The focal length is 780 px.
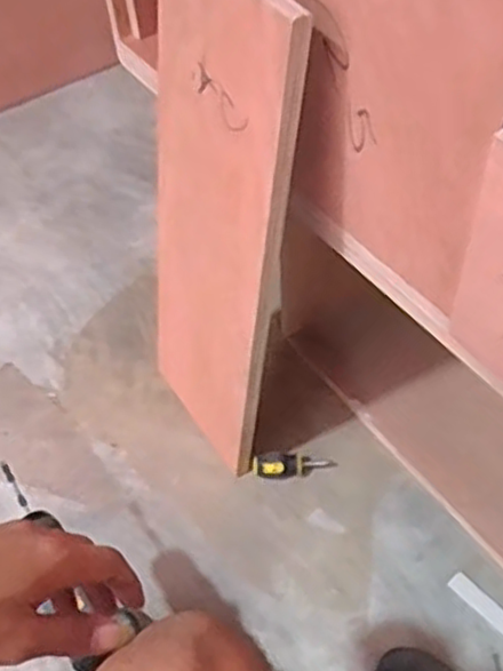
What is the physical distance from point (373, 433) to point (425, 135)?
1.585 feet

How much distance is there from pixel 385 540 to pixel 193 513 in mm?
233

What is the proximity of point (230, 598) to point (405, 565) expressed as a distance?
0.675ft

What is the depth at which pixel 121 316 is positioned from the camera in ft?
3.687

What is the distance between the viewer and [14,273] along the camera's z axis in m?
1.204

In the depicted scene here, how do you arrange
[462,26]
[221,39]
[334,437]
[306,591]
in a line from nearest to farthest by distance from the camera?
[462,26]
[221,39]
[306,591]
[334,437]

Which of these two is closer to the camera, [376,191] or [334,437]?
[376,191]

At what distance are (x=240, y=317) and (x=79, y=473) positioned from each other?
335 mm

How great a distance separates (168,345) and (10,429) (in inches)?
9.48

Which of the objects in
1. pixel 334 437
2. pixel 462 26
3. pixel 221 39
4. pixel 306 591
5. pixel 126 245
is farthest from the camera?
pixel 126 245

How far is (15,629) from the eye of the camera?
382 mm

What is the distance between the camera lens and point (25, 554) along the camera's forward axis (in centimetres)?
39.5

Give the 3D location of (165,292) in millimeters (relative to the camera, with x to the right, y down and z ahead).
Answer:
(-106, -53, 958)

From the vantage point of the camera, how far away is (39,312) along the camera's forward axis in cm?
114.0

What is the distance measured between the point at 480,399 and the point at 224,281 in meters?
0.356

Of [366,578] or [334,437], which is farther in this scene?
[334,437]

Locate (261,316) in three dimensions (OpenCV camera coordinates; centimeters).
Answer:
(1.0, -1.9, 77.6)

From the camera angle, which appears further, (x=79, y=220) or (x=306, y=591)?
(x=79, y=220)

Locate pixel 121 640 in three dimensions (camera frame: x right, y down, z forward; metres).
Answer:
(-0.072, 0.170, 0.429)

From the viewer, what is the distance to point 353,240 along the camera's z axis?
729 millimetres

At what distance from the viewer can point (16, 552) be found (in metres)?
0.394

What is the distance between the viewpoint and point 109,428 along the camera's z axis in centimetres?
103.0

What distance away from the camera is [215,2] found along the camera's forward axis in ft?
2.109
